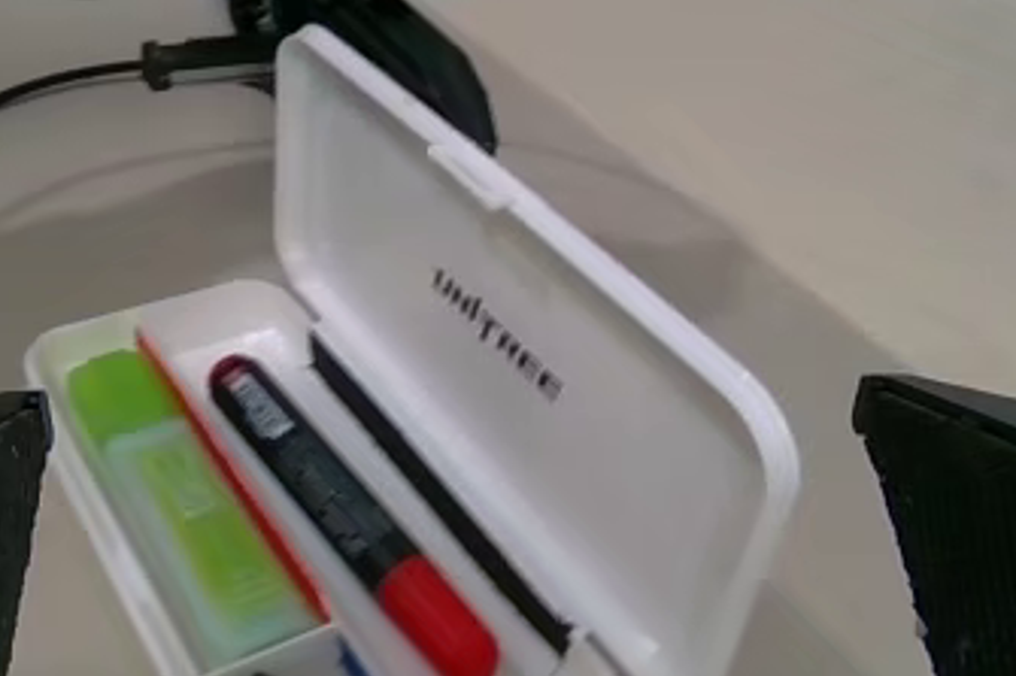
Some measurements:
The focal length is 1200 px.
Suppose I flip the picture like a mirror. Where does the lime-green highlighter at (228, 580) land relative to the red marker at (417, 595): left or right?
Answer: Right
If the gripper were directly over the red marker at (417, 595) but should be over the lime-green highlighter at (228, 580), which way should it shift to correct the error, left or right?
Answer: Left
